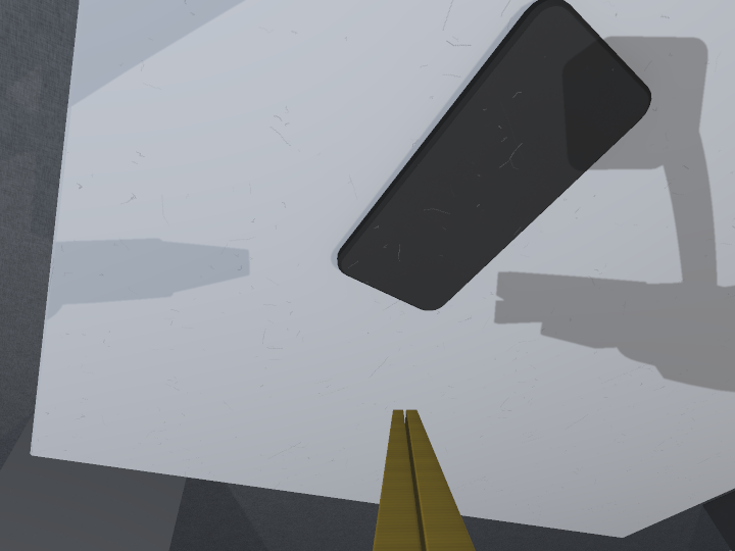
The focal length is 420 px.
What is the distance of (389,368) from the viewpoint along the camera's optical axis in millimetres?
296

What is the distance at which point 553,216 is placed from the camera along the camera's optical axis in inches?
8.77

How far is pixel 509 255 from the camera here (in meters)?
0.238

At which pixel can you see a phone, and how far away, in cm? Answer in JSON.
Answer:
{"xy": [497, 157], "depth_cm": 18.9}

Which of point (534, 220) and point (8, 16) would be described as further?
point (8, 16)

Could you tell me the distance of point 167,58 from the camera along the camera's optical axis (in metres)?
0.160

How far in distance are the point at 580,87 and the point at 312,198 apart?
0.404ft

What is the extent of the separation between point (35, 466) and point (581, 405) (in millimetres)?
1714

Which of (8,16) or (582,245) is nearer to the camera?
(582,245)

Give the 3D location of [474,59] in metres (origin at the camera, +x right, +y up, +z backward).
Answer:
(0.043, 0.086, -0.169)

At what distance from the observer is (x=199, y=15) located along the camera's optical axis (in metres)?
0.152

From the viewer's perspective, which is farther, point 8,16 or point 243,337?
point 8,16

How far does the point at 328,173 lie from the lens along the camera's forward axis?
196 millimetres

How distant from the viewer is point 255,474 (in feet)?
1.254

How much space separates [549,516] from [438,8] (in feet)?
1.847

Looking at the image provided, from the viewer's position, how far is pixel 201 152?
185 mm

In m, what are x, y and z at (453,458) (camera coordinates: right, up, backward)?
(0.080, -0.170, -0.393)

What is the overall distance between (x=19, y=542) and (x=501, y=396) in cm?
160.4
